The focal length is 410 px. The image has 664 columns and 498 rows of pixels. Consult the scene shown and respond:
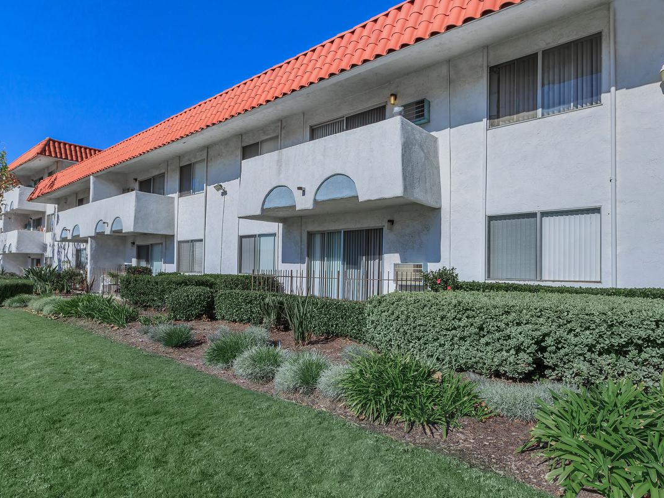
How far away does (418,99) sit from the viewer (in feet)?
34.2

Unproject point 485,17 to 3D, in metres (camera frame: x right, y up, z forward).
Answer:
(2.94, 4.45, 7.97)

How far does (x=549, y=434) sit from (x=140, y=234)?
19518 millimetres

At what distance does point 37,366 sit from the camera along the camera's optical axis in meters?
6.83

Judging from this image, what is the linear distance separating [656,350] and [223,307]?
362 inches

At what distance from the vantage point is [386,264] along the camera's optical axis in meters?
10.7

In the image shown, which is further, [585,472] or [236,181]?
[236,181]

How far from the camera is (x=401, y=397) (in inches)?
188

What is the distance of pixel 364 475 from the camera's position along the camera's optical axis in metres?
3.59

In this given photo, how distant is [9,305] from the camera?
15389 mm

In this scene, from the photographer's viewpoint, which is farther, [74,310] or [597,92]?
[74,310]

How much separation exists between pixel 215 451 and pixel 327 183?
24.0ft

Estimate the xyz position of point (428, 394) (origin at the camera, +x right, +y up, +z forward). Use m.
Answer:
(1.11, -1.68, 4.76)

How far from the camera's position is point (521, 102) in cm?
902

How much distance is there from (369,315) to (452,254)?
3049mm

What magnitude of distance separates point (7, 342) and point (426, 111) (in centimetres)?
1110

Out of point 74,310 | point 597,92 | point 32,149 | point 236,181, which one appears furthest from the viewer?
point 32,149

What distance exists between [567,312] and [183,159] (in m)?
16.1

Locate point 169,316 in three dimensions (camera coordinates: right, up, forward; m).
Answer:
(-4.65, -1.93, 11.53)

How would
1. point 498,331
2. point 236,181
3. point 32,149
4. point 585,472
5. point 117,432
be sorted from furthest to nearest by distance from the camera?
point 32,149 > point 236,181 > point 498,331 > point 117,432 > point 585,472

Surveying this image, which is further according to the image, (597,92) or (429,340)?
(597,92)

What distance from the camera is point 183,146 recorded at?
16.1m

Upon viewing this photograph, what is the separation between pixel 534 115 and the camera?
8.81m
